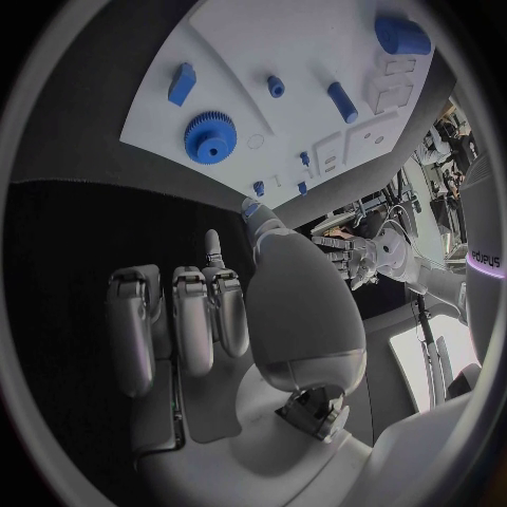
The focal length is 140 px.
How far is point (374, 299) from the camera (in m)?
2.185
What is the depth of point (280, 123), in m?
0.138
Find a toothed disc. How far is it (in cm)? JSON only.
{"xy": [212, 138], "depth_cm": 12.3}
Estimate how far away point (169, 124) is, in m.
0.106
